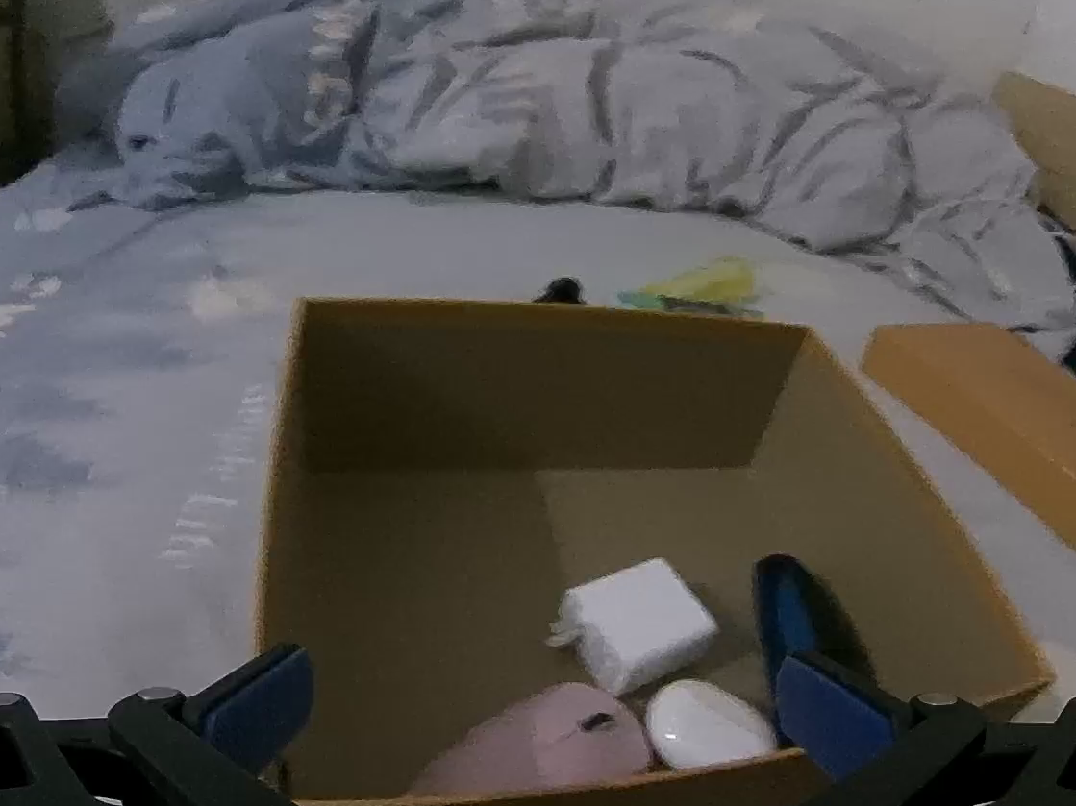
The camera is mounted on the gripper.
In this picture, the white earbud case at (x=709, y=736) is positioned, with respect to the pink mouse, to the right.
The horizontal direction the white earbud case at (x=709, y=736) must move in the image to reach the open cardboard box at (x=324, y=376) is left.
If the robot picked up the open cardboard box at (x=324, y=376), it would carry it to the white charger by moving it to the right in the frame.
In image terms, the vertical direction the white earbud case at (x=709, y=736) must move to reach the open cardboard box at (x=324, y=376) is up.
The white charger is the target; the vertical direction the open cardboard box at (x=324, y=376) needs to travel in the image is down.
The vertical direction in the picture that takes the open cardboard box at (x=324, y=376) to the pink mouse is down.
